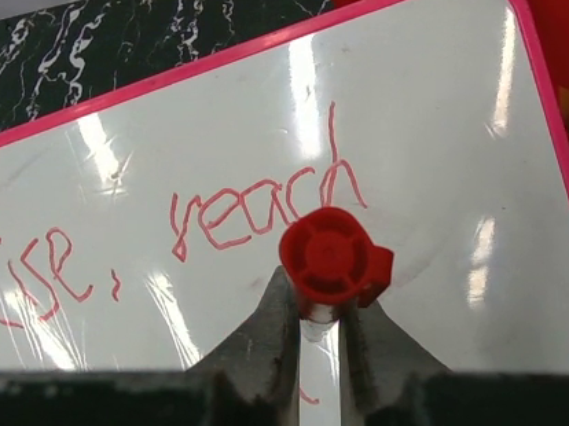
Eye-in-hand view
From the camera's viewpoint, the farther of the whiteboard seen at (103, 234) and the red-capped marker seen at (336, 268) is the whiteboard.
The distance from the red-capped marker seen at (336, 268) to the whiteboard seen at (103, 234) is 19 cm.
